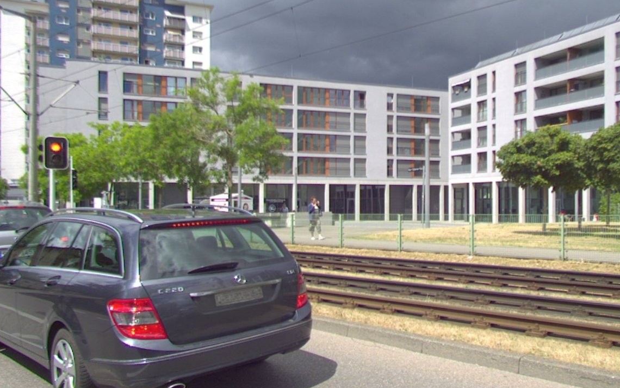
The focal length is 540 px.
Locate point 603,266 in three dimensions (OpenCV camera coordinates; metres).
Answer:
(6.46, 1.56, 11.36)

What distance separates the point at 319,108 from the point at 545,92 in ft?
87.3

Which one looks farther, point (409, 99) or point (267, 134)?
point (409, 99)

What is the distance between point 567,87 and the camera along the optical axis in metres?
49.8

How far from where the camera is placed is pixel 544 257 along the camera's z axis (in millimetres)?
13002

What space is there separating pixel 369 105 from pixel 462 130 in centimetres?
1234

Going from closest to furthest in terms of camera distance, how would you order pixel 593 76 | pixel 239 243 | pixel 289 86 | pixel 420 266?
pixel 239 243, pixel 420 266, pixel 593 76, pixel 289 86

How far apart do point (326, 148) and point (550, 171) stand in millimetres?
48178

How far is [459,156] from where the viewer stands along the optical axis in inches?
2527

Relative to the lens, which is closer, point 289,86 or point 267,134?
point 267,134

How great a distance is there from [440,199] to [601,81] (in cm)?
2832

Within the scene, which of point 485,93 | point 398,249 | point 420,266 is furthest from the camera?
point 485,93

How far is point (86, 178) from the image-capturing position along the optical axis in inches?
1632

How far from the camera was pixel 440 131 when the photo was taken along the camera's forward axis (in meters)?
71.0

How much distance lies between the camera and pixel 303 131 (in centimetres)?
6598

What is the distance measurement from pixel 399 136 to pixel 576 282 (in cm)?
6138

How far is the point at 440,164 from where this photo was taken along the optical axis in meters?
71.1

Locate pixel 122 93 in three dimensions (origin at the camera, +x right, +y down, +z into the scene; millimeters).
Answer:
(-20020, -10539, 60642)

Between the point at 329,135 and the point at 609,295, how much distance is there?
59.2 meters

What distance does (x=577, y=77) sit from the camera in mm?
47015

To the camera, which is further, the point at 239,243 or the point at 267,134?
the point at 267,134

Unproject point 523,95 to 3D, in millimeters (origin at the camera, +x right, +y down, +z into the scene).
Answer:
(21545, -9657, 52889)

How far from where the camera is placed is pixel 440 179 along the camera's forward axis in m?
71.0
